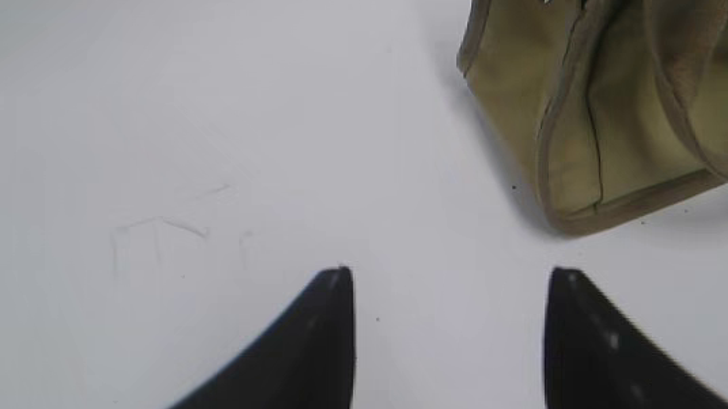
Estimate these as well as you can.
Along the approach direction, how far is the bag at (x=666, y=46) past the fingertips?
20.6 cm
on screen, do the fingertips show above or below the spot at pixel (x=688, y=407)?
above
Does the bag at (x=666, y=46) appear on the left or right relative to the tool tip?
right
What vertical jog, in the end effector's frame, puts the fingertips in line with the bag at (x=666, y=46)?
up by 0.5 cm
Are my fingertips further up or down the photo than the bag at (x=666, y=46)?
down
